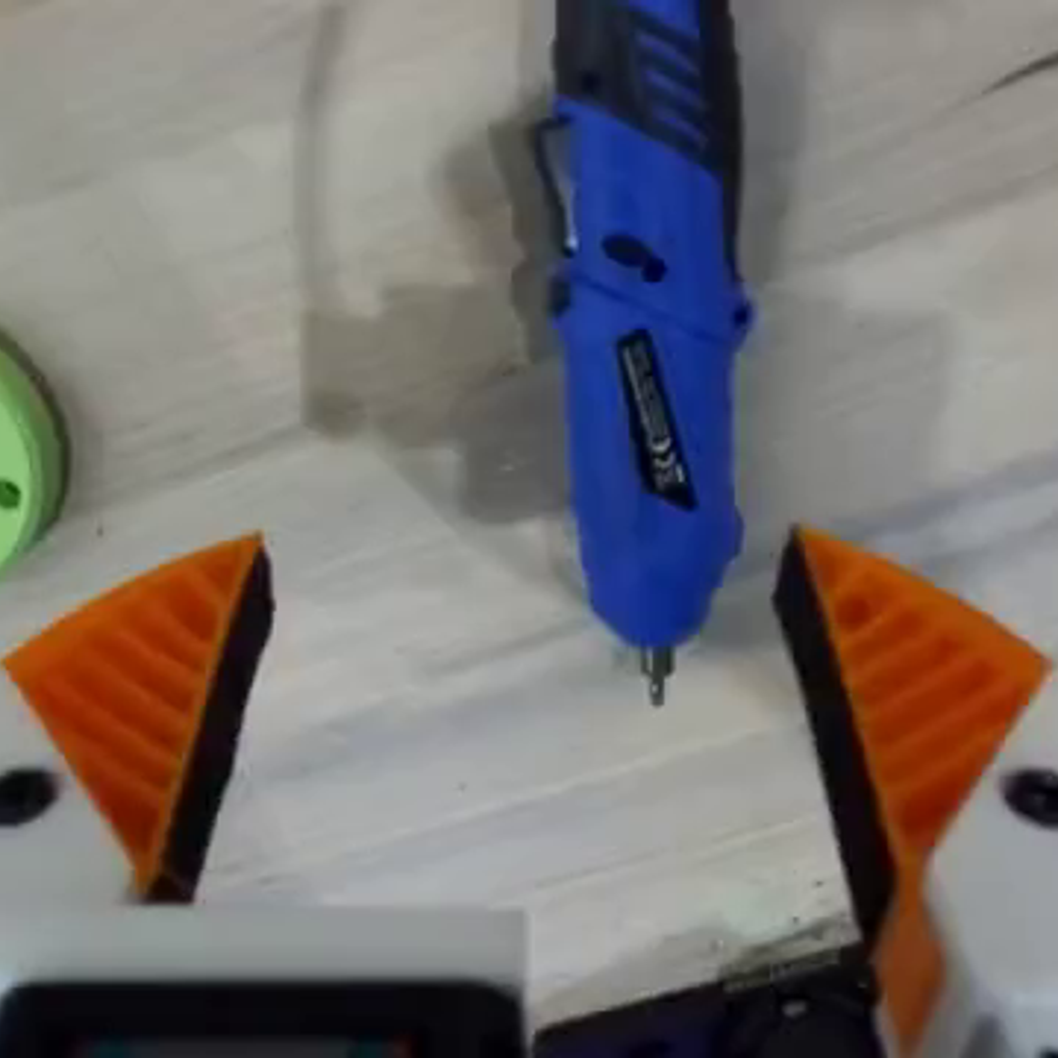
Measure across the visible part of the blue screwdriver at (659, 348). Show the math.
Real size ~ 4.7 cm
Endpoints: (563, 353), (739, 344)
Size in pixels = sqrt((739 - 563)**2 + (353 - 344)**2) = 176 px
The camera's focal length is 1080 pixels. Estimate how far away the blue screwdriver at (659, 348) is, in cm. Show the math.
Distance = focal length * real size / size in pixels = 1080 * 4.7 / 176 = 28.8 cm
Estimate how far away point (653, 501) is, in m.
0.29
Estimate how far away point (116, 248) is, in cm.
31.3
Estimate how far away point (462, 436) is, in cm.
33.2
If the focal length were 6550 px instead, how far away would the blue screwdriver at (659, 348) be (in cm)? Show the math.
Distance = focal length * real size / size in pixels = 6550 * 4.7 / 176 = 174.9 cm
